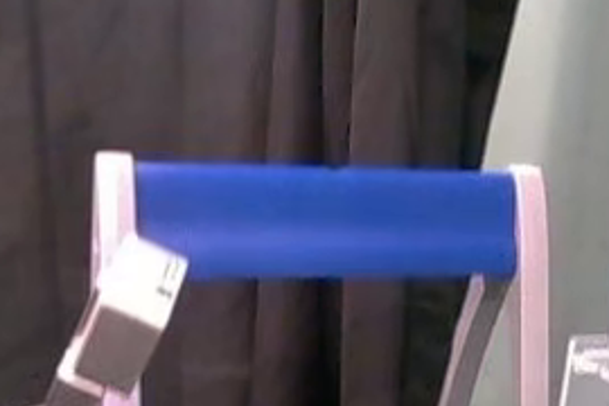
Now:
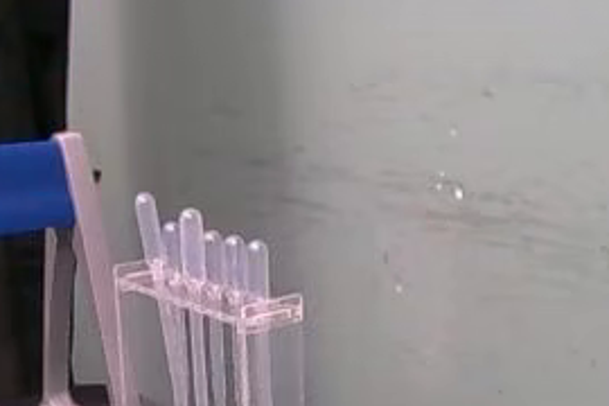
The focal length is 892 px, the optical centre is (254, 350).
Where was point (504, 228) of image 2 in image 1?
out of view
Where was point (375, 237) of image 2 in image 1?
out of view
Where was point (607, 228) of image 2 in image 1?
out of view
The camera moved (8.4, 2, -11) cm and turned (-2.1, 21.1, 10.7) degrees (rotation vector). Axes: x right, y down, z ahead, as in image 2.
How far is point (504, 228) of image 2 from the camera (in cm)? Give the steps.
Same point in image 1: out of view, so can't triangulate
Depth by eye ≈ 86.2 cm
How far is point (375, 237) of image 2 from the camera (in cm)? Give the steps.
Same point in image 1: out of view, so can't triangulate
Depth by eye ≈ 101.8 cm
